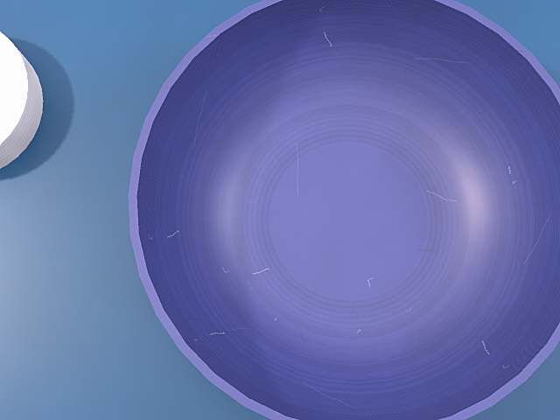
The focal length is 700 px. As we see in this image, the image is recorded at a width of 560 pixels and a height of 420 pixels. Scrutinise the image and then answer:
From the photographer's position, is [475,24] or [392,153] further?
[392,153]

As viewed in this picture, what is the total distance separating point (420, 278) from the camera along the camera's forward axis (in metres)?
0.284

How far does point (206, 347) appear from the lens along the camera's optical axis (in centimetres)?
24.6

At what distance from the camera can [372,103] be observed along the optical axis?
0.965 feet

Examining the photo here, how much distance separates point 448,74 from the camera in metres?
0.280

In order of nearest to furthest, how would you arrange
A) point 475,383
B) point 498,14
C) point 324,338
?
point 475,383 < point 324,338 < point 498,14

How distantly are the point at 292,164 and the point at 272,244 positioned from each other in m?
0.035

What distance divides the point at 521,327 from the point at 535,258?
0.091 ft

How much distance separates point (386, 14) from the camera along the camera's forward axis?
27.0cm

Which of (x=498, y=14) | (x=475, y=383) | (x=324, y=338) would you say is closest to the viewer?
(x=475, y=383)

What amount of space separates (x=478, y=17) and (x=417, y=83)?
0.130 feet

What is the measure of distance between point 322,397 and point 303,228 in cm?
7.0

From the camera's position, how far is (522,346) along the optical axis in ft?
0.805

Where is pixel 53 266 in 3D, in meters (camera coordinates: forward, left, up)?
(0.289, 0.093, -0.023)

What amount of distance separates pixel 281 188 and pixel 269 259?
0.098ft

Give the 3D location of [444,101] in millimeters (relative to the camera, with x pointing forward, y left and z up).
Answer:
(286, -67, 44)

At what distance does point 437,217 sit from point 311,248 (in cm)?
5.3

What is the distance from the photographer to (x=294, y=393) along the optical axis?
251 millimetres

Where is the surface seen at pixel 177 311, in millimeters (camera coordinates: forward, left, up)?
(247, 36, -36)

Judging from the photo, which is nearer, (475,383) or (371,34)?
(475,383)

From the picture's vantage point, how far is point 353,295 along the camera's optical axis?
0.283 metres

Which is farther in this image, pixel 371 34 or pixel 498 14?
pixel 498 14

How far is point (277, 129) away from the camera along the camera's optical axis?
29.3cm
